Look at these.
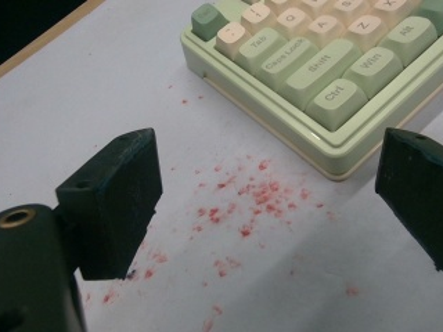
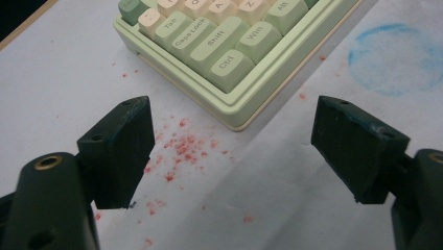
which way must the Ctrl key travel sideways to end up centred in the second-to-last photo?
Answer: left
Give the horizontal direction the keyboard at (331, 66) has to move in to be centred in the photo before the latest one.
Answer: left
